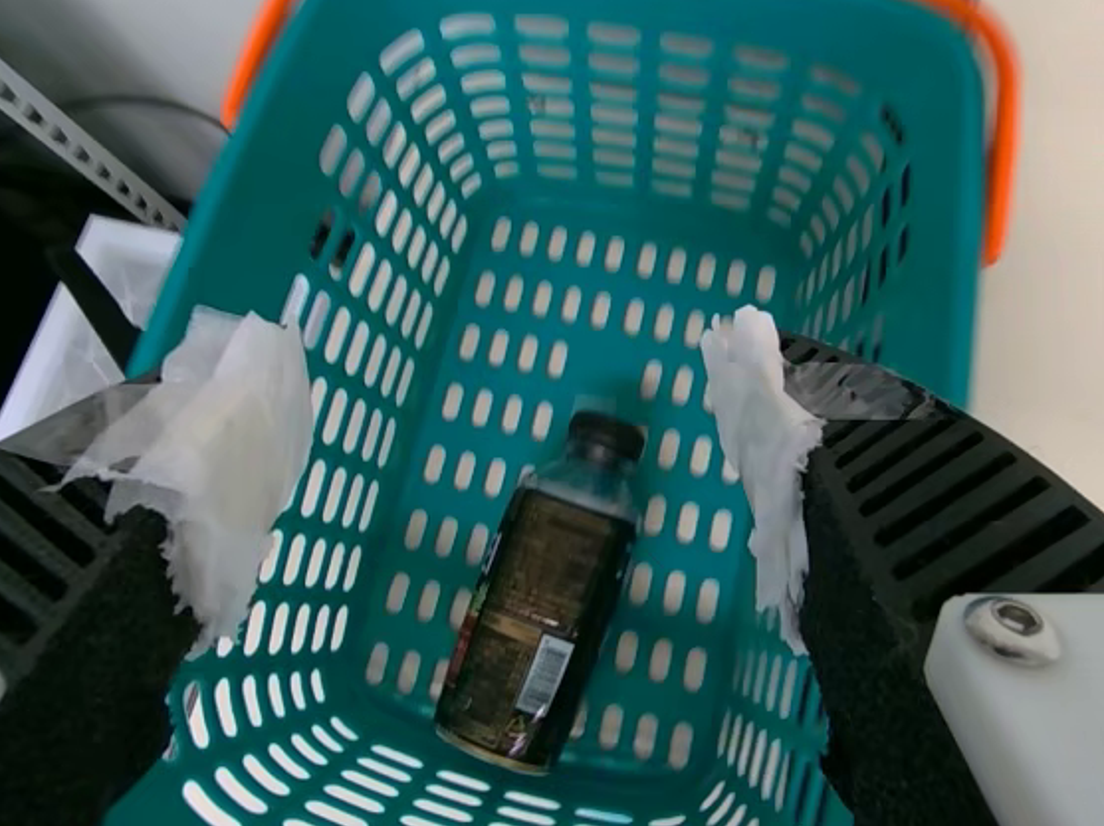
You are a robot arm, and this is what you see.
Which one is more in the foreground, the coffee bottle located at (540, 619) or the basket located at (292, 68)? The basket.
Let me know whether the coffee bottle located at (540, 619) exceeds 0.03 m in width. yes
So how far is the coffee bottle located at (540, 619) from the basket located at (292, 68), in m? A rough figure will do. Estimated: 0.25 m.
